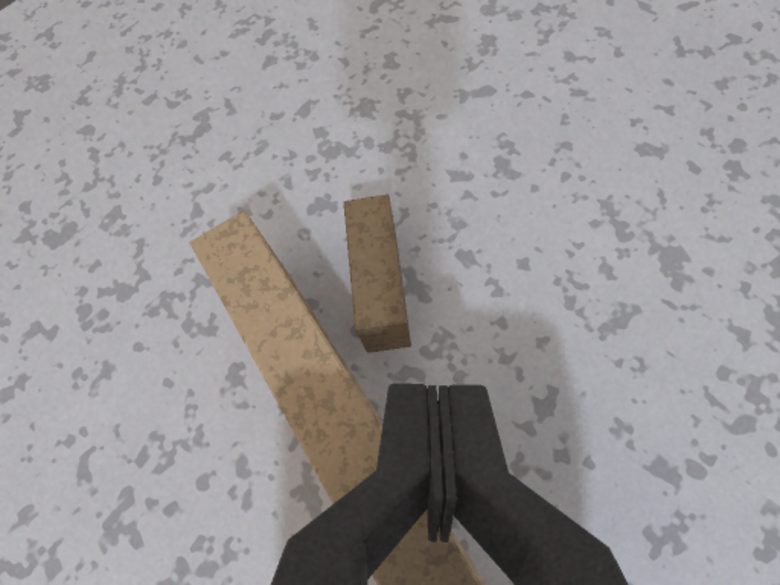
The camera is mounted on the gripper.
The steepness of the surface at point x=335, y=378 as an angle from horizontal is 1°.
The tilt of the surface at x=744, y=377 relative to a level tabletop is 0°.
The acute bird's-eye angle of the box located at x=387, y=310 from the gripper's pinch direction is 82°.
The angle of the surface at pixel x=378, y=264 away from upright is 90°.
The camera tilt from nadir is 23°.
